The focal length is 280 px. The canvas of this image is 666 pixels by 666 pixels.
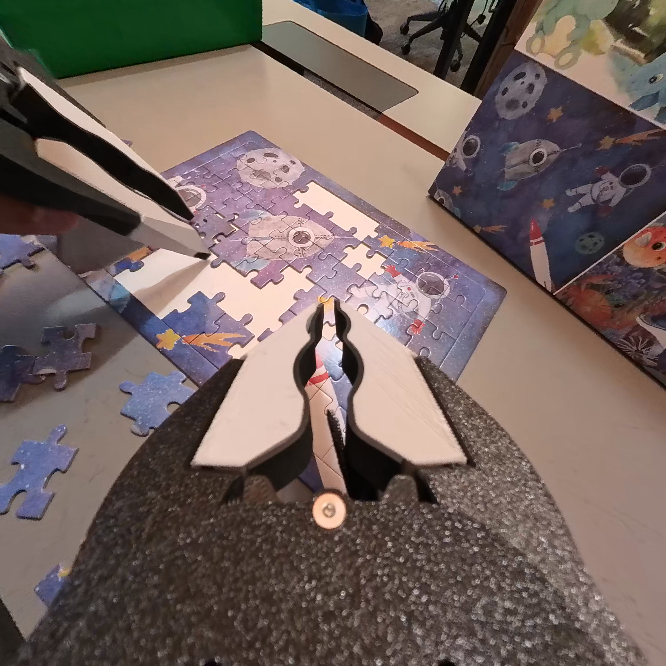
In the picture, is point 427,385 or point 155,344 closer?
point 427,385

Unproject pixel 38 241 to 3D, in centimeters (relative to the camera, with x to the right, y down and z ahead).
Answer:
(-21.3, -6.6, 20.2)

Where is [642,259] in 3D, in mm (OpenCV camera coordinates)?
(217, -51, 196)

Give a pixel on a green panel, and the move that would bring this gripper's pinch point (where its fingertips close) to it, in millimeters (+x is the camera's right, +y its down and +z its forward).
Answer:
(144, 32), offset (-208, -318, 158)

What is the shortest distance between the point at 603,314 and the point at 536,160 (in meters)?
0.132

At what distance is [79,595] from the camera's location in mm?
45

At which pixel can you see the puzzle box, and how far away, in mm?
[540,180], 218 mm

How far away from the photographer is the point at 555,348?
0.218 metres

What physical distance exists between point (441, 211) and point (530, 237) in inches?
3.24

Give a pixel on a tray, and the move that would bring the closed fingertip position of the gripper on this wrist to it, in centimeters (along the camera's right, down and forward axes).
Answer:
[479,300], offset (12.1, -1.2, 7.8)

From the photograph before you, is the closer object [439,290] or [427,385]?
[427,385]

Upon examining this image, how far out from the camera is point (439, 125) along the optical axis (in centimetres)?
35.4

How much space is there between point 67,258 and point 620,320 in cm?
37.6

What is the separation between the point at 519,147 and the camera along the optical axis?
219mm

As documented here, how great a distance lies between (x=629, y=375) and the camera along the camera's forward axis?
0.704 ft

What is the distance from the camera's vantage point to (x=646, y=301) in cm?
20.2

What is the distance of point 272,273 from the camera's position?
217 mm

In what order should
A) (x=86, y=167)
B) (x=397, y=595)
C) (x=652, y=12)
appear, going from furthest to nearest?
1. (x=652, y=12)
2. (x=86, y=167)
3. (x=397, y=595)

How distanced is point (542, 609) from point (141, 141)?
1.256 feet

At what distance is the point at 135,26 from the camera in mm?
302
